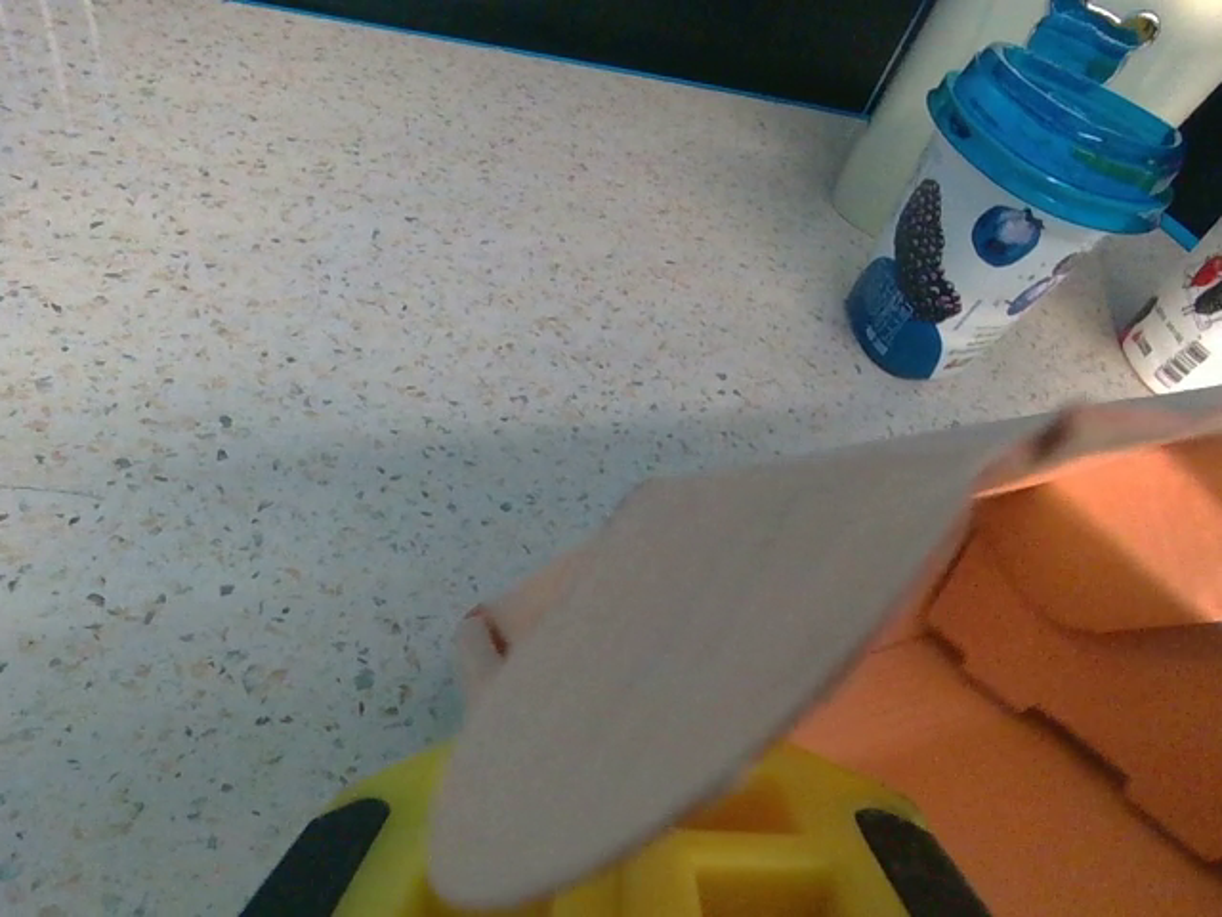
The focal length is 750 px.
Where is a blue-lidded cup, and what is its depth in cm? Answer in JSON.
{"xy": [993, 209], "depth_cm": 25.8}
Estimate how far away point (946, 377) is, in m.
0.329
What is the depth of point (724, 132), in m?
0.432
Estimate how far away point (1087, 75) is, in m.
0.271
